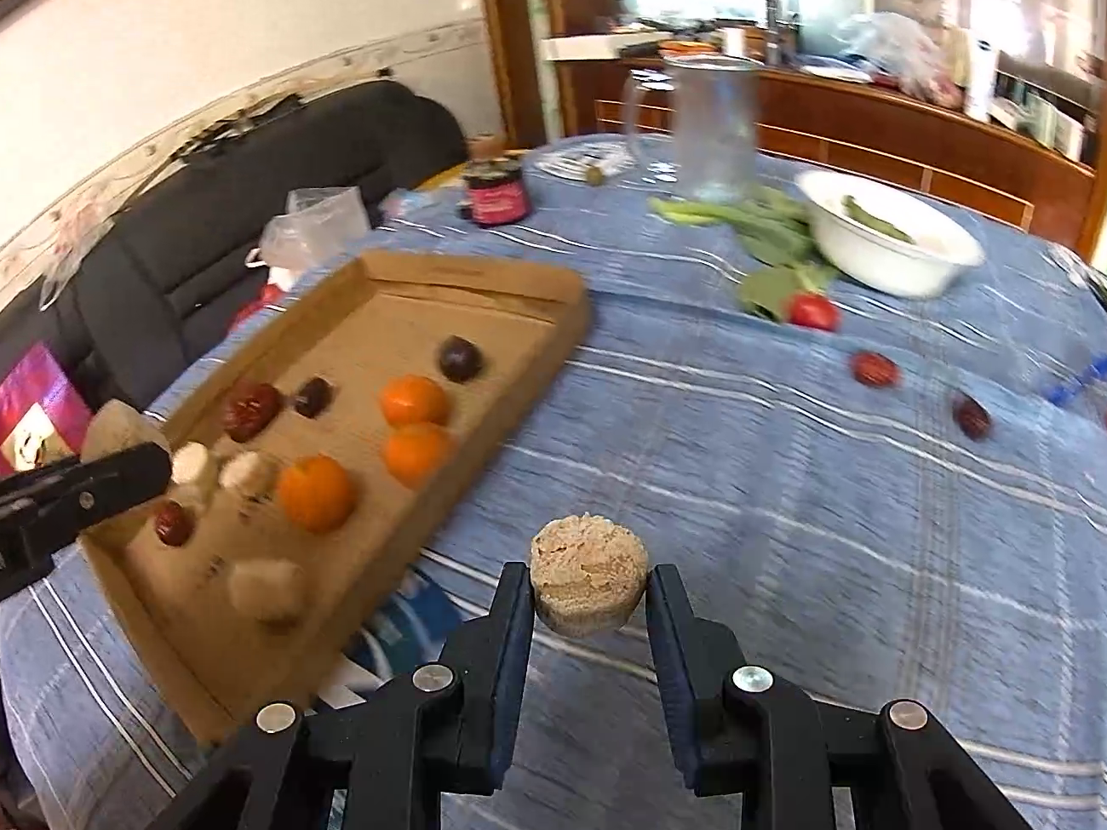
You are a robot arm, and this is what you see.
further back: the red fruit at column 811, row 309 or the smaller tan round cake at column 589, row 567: The red fruit
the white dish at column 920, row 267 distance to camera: 29 centimetres
